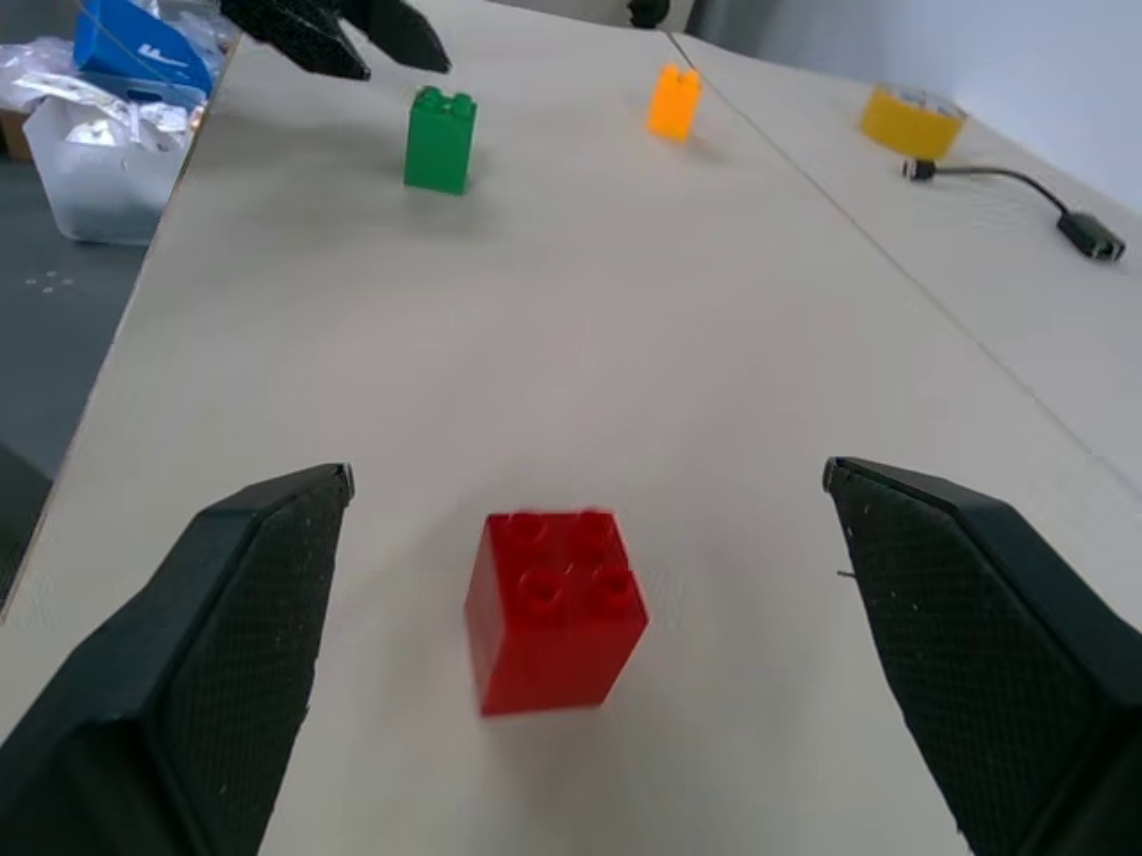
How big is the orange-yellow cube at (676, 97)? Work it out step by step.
Physical span ≈ 4.4 cm
Edges: (665, 136), (684, 71)
Apparent span = √((684 − 665)² + (136 − 71)²) = 68 px
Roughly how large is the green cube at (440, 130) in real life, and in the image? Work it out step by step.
Physical span ≈ 4.3 cm
Edges: (433, 189), (445, 97)
Apparent span = √((445 − 433)² + (189 − 97)²) = 93 px
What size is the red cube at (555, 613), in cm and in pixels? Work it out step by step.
Physical span ≈ 4.6 cm
Edges: (547, 515), (564, 707)
Apparent span = √((564 − 547)² + (707 − 515)²) = 193 px
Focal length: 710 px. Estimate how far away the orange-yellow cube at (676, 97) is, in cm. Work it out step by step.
Distance from the camera = focal length × physical span ÷ apparent span = 710 × 4.4 ÷ 68 = 45.9 cm
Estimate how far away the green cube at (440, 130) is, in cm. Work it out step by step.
Distance from the camera = focal length × physical span ÷ apparent span = 710 × 4.3 ÷ 93 = 32.8 cm
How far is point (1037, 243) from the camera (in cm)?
51.1
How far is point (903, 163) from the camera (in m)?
0.562
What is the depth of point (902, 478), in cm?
8.7
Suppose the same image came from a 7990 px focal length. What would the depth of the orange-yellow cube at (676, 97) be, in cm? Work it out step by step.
Distance from the camera = focal length × physical span ÷ apparent span = 7990 × 4.4 ÷ 68 = 517.0 cm
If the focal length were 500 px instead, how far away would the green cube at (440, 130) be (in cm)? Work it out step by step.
Distance from the camera = focal length × physical span ÷ apparent span = 500 × 4.3 ÷ 93 = 23.1 cm
